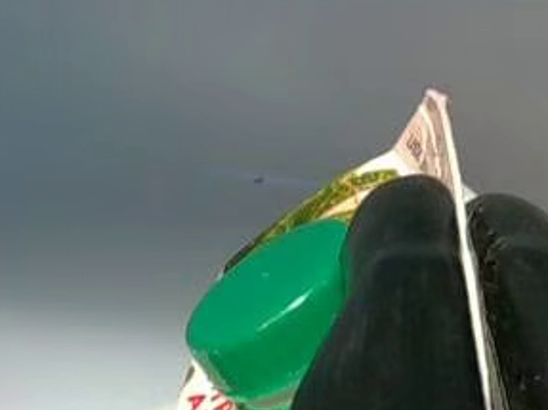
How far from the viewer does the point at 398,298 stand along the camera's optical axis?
0.225 feet

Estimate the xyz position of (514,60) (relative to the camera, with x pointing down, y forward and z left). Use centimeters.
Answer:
(-4.7, 24.0, -7.7)

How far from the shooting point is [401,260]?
0.075 m

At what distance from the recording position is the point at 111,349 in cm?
21.9

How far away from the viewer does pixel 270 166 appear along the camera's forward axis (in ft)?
0.888

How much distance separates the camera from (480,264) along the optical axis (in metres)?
0.077

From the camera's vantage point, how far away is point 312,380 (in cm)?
6.7

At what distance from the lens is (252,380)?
109 millimetres

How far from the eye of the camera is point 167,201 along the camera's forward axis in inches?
10.64

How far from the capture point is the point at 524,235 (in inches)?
3.05

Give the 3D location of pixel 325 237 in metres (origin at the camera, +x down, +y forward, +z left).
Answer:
(0.005, 0.116, -0.008)

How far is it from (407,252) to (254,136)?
0.630ft

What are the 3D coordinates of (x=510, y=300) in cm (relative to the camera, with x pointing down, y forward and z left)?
(0.9, 6.8, -2.1)
